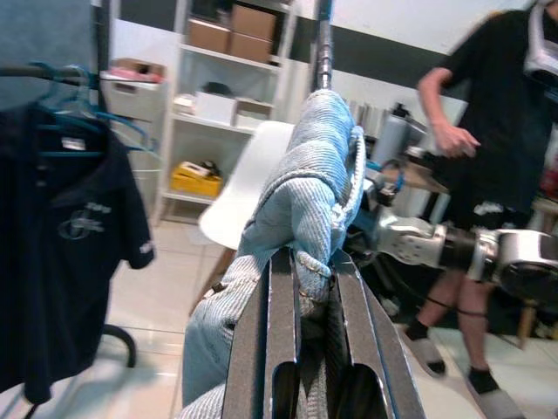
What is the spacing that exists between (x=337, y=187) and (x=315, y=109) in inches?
2.00

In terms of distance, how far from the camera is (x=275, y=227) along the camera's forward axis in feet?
0.361

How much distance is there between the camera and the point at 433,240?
420 mm

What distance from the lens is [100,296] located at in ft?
2.799

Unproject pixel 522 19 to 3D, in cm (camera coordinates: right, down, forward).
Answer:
(74.6, -58.3, 108.6)

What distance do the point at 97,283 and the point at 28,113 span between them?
0.395 m

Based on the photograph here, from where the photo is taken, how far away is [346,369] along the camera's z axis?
68 mm

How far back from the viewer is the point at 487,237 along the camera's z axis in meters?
0.415

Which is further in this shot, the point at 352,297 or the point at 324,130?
the point at 324,130

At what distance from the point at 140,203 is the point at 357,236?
0.590m

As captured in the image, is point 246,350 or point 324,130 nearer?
point 246,350

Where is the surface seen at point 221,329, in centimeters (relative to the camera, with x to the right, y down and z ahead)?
(-1.6, 3.4, 9.7)

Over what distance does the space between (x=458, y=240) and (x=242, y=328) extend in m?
0.406

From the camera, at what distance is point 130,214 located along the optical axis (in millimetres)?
818

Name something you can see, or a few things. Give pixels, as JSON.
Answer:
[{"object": "person", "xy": [488, 131]}]

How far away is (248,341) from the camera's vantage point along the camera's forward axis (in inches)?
2.79

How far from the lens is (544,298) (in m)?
0.360

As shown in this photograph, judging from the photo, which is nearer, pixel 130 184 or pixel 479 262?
pixel 479 262
